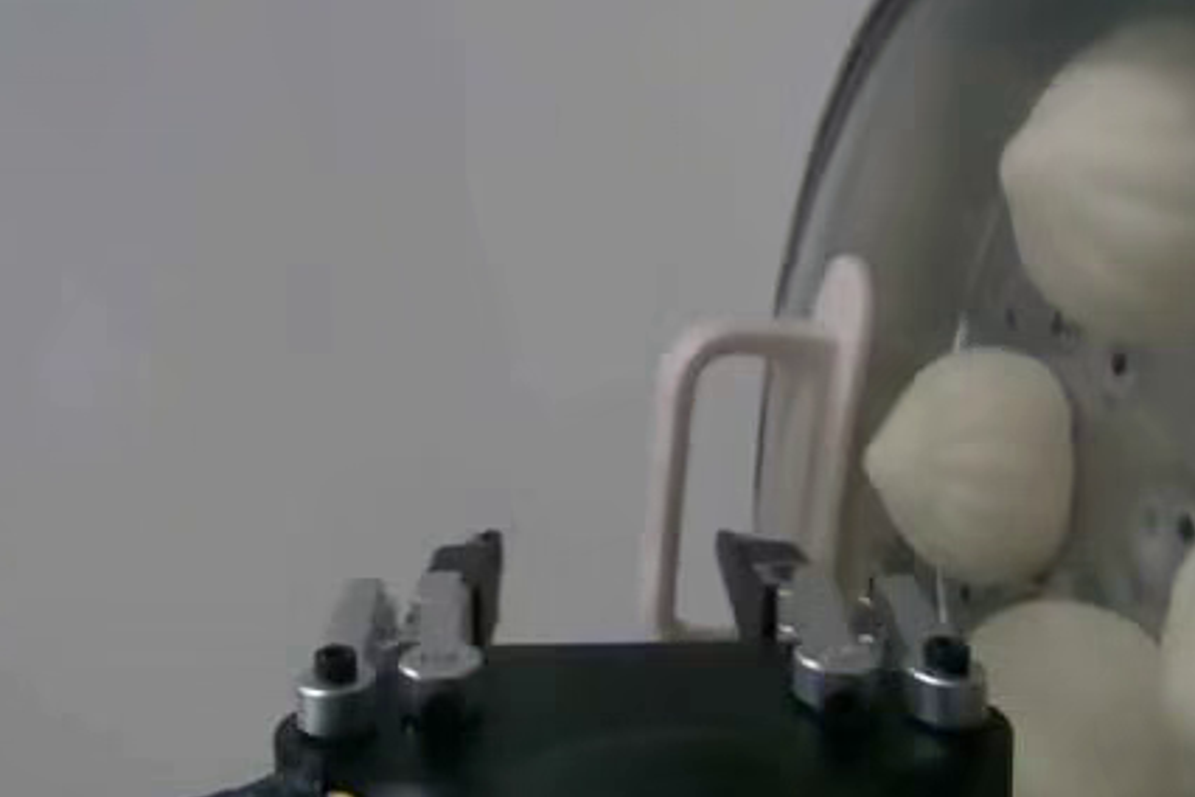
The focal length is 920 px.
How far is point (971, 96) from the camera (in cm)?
27.3
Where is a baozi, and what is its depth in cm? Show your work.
Location: (1168, 147)
Opposite edges: (1164, 21), (1164, 340)
Span in the image = 340 - 21 = 319 px
True span: about 7.6 cm
Distance = focal length * true span / span in the image = 920 * 7.6 / 319 = 21.9 cm
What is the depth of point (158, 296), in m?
0.546
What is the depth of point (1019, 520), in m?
0.271
